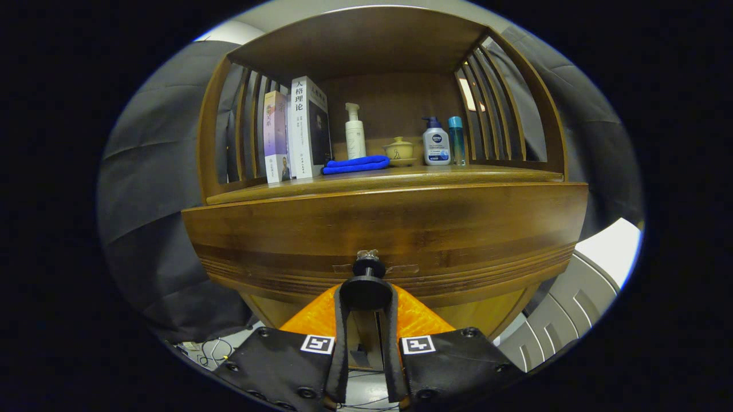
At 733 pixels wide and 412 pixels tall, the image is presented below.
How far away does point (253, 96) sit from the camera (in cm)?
28.6

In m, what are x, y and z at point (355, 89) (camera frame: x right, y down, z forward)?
(-0.048, -0.422, 0.438)

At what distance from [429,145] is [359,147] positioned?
6.32 inches

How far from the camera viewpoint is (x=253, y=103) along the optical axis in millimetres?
291

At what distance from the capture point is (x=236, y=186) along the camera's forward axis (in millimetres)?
286

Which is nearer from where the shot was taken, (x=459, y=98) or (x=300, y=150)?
(x=300, y=150)

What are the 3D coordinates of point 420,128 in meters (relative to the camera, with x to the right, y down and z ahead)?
(0.133, -0.270, 0.459)

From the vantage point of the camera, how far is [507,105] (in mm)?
223

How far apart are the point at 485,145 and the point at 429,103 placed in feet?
0.709

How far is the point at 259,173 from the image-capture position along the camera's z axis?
0.355 m

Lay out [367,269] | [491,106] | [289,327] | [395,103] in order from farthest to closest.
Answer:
[395,103], [491,106], [367,269], [289,327]

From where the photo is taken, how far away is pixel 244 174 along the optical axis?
31.0 centimetres

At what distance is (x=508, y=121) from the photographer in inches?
9.51

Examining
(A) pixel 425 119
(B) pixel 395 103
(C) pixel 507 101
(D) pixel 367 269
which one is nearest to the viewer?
(D) pixel 367 269

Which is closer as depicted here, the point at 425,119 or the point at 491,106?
the point at 491,106

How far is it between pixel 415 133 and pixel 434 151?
0.121 metres

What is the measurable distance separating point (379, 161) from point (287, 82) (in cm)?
45.0

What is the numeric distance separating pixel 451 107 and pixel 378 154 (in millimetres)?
278

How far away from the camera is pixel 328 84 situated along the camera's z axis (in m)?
0.436

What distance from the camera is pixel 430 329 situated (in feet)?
0.250

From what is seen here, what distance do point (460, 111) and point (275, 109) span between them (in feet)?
1.572

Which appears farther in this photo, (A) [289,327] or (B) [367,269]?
(B) [367,269]

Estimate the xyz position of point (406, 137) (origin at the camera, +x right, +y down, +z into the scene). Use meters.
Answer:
(0.096, -0.240, 0.472)
